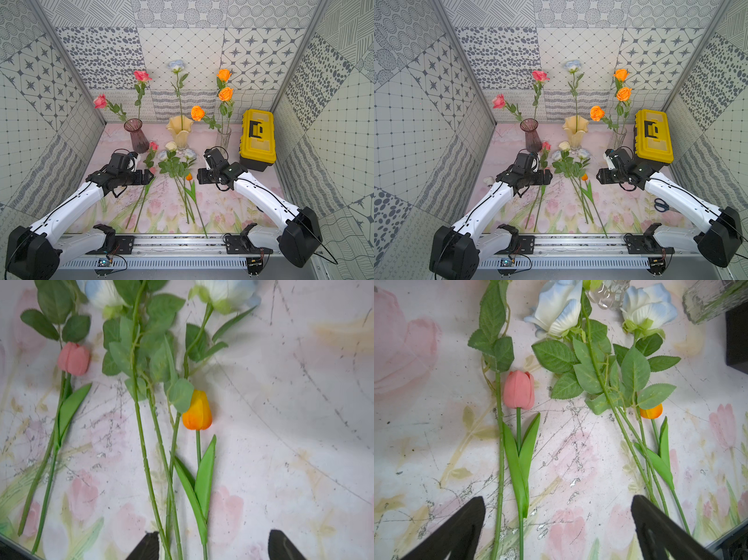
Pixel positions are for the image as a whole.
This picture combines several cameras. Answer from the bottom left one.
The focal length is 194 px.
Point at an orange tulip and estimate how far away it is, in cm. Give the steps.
Location: (197, 411)
Endpoints: (191, 430), (207, 398)
Size in pixels = √((207 - 191)² + (430 - 398)²) = 36 px
Real size ≈ 3.9 cm
Depth = focal length × real size / size in pixels = 194 × 3.9 / 36 = 21.0 cm
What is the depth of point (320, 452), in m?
0.21
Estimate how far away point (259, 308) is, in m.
0.23
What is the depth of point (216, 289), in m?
0.20
